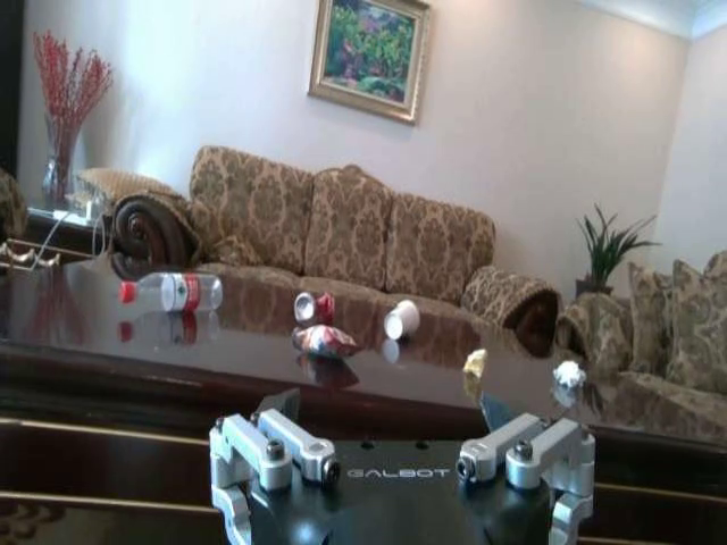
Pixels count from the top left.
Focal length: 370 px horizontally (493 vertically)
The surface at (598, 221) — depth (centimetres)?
317.4 centimetres.
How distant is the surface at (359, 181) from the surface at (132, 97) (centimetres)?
165.7 centimetres.
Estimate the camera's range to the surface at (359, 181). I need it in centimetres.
260.7 centimetres.
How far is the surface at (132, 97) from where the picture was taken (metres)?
2.575 metres.
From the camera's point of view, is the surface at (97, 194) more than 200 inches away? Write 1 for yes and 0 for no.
0
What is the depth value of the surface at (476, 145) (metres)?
2.963 metres.
